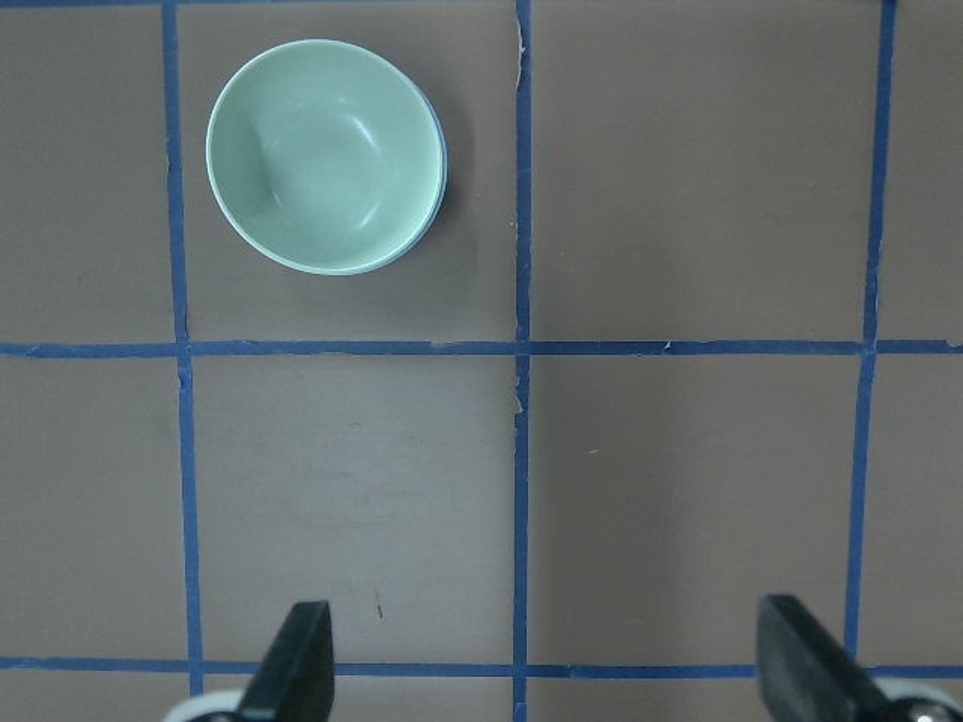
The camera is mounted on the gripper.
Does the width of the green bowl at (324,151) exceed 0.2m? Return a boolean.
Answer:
false
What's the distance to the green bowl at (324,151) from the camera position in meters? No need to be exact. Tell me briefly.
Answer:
0.46m or so.
